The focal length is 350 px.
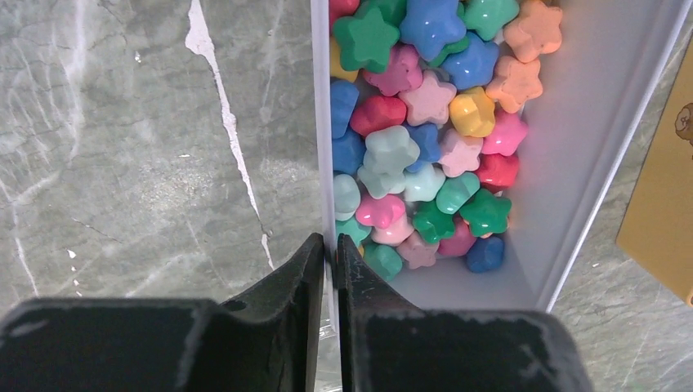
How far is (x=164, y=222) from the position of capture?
7.15 inches

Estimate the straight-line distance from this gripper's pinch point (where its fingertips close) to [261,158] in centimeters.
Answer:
5.4

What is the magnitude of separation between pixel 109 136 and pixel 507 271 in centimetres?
20.3

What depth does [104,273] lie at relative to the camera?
0.195 metres

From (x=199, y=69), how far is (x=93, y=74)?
0.139 feet

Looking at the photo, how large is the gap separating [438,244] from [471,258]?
1.9 cm

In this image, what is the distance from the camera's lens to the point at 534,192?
0.539 ft

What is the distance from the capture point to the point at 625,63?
118 millimetres

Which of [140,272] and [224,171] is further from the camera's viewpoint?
[140,272]

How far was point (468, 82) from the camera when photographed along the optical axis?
0.145m

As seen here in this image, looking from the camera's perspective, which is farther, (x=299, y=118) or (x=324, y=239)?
(x=299, y=118)

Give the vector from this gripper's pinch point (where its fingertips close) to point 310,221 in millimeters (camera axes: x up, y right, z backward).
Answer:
(5, -13, -42)

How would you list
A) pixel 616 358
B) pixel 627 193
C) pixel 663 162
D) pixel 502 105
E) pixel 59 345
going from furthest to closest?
1. pixel 616 358
2. pixel 627 193
3. pixel 663 162
4. pixel 502 105
5. pixel 59 345

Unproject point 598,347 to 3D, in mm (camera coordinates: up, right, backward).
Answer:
(-125, 212, -292)

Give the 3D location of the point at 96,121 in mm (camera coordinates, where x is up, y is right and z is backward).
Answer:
(33, -108, -151)

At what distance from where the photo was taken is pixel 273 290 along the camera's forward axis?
0.280 ft

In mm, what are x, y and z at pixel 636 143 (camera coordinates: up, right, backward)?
(30, 157, -189)

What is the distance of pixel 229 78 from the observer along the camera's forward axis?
148 millimetres

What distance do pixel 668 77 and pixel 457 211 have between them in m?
0.121

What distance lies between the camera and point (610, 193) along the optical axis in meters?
0.205

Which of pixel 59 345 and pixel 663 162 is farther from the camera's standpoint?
pixel 663 162

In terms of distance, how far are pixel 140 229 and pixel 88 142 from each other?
5.0cm

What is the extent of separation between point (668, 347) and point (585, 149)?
11.53 inches

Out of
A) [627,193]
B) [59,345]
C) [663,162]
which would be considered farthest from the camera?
[627,193]

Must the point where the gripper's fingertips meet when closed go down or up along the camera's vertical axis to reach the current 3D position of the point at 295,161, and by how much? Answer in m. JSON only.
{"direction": "up", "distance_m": 0.035}

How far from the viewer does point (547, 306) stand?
0.523 ft

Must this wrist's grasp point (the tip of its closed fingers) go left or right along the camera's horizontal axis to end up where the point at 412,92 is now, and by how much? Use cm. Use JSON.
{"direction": "right", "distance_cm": 3.3}
